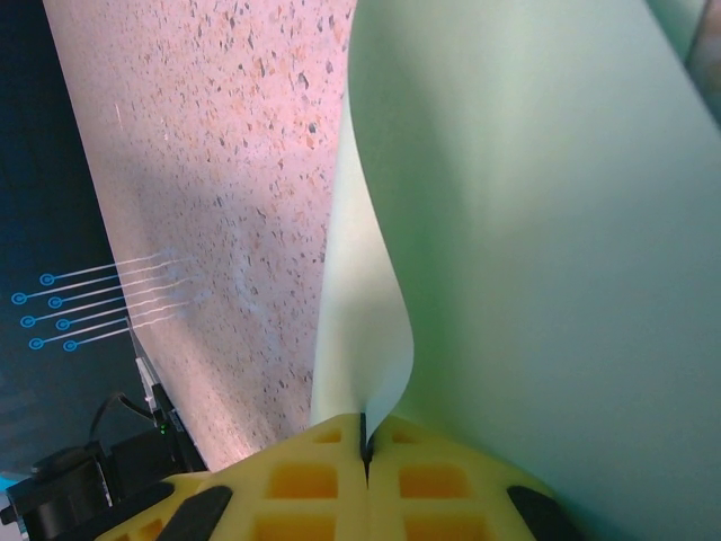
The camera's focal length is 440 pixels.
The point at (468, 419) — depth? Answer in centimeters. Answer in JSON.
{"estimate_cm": 8.1}
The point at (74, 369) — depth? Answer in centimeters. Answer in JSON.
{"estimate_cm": 69.2}
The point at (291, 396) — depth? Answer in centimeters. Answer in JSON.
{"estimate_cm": 16.3}
